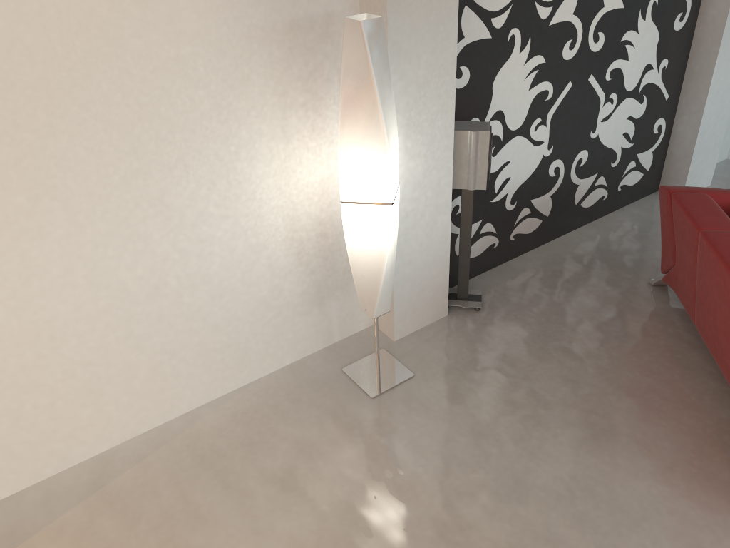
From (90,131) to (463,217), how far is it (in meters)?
1.96

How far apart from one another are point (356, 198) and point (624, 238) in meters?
2.54

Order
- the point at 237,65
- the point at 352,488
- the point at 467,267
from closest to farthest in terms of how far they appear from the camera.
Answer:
the point at 237,65
the point at 352,488
the point at 467,267

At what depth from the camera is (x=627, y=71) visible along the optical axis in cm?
411

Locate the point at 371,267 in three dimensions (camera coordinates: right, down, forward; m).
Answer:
(0.03, -0.03, 2.89)

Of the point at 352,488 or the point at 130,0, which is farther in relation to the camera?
the point at 352,488

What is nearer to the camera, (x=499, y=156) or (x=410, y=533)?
(x=410, y=533)

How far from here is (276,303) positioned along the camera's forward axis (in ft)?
10.5

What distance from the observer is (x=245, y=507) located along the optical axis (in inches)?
105

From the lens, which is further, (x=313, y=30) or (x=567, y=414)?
(x=567, y=414)

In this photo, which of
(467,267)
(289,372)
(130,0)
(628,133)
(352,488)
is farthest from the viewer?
(628,133)

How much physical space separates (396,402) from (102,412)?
4.52 ft

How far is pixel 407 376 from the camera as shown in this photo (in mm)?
3307

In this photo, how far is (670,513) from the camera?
101 inches

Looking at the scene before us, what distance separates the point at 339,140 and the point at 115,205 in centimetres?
93

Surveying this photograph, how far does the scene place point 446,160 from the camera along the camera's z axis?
3198 mm

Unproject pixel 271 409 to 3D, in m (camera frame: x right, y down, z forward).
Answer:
(-0.47, 0.68, 3.15)

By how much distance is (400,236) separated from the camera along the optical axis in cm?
324

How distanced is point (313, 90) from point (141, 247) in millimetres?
1012

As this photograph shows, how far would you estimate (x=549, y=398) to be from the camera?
3.14 metres

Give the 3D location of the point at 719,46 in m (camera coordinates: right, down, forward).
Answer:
(2.39, -1.53, 4.27)

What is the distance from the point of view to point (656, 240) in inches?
172

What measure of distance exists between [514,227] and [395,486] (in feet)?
6.64
